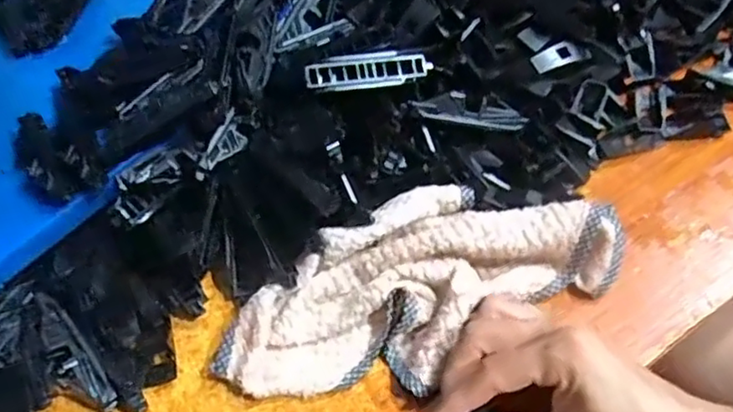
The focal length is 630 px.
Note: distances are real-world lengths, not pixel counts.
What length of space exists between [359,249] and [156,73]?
16.8 cm

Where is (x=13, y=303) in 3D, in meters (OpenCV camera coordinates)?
(-0.198, 0.055, 0.354)

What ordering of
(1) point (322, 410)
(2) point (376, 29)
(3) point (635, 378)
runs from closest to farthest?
(3) point (635, 378)
(1) point (322, 410)
(2) point (376, 29)

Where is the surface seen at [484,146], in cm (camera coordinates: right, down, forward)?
(7.3, -3.7, 39.1)

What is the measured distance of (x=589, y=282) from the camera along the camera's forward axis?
13.73 inches

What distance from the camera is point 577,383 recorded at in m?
0.271

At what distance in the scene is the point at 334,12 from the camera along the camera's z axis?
41.3 cm

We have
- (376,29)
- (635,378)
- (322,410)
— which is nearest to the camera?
(635,378)

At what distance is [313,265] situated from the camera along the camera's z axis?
1.182ft

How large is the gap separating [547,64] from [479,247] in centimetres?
13.5

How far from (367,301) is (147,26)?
0.736 feet

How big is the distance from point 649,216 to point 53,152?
357 mm

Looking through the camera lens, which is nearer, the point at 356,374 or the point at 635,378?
the point at 635,378

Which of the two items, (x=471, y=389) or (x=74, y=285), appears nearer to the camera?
(x=471, y=389)

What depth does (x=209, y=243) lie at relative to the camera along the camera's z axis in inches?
14.69

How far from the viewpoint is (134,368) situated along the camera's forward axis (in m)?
0.348

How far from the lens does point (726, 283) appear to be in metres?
0.349

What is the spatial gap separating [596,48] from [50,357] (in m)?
0.377

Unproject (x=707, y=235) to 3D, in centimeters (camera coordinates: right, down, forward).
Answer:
(19.8, 1.7, 36.7)

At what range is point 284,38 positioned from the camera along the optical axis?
399 millimetres

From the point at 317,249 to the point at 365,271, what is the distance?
3.0 cm

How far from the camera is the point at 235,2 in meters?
0.415

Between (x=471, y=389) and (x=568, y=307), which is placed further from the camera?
(x=568, y=307)
